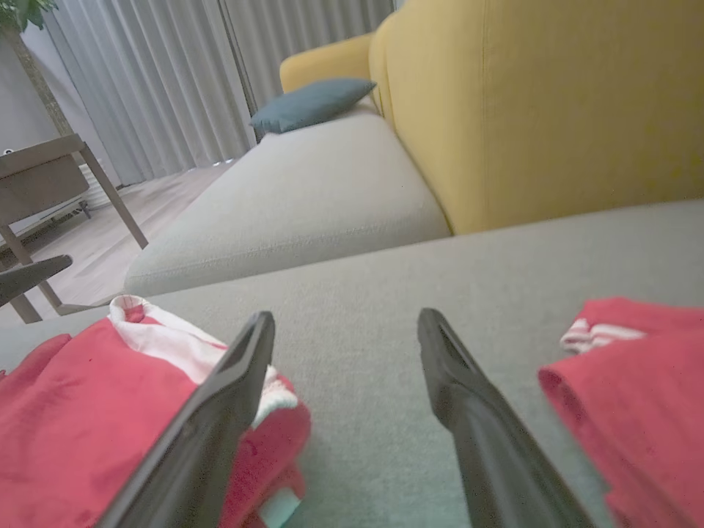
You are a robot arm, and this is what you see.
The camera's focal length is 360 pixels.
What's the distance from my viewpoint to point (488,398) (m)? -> 0.072 m
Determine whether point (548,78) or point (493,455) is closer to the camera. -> Point (493,455)
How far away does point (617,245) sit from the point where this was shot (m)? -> 0.288 m
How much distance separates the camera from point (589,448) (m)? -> 0.141 m
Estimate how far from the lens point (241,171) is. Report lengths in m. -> 0.982 m
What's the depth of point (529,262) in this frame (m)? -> 0.288 m
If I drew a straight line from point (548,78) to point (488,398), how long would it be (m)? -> 0.425 m
